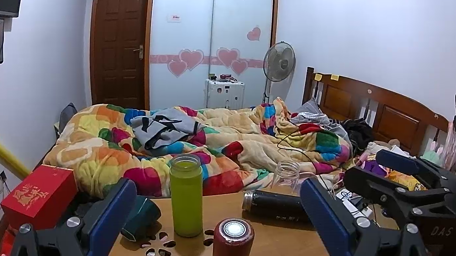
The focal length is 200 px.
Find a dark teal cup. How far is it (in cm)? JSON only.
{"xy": [141, 215], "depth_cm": 36.0}
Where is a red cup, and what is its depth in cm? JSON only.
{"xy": [232, 250], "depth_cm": 24.6}
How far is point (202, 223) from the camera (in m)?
0.431
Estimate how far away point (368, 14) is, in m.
1.036
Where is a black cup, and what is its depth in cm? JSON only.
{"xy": [272, 205], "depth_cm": 43.2}
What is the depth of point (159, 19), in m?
1.991
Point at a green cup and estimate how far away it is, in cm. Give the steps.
Location: (185, 195)
Endpoints: (170, 196), (202, 195)
Apparent span = √((202 - 170)² + (196 - 195)²) = 32 px
Actual span ≈ 6.0 cm
Distance from the camera = focal length × actual span / apparent span = 200 × 6.0 / 32 = 37.5 cm
